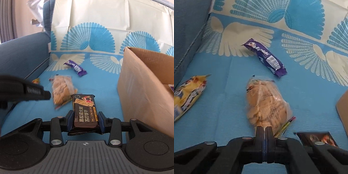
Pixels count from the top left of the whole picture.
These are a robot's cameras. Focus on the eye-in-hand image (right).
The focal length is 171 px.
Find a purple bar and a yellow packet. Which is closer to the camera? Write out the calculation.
Purple bar: at (265, 57), depth ~ 34.6 cm
Yellow packet: at (183, 103), depth ~ 21.2 cm
Compare the depths: 21.2 < 34.6
Closer: yellow packet
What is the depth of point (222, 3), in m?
0.400
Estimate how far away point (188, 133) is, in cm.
19.8
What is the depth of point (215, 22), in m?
0.416
